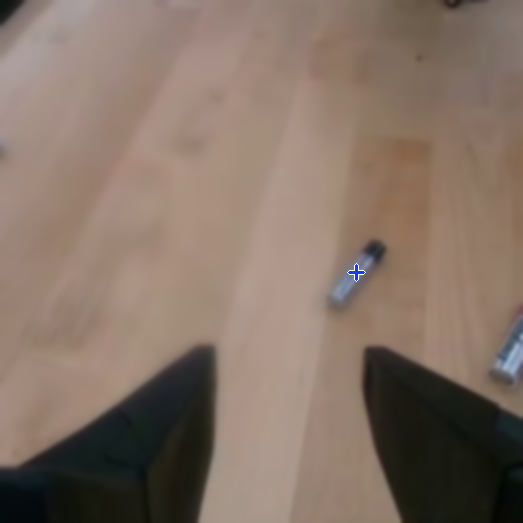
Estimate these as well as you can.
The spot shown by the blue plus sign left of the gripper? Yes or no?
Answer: No
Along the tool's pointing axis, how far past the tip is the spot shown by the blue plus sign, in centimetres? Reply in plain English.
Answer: Counting only the direction the gripper points, the spot shown by the blue plus sign is ahead of the jaw tips by 14.2 cm.
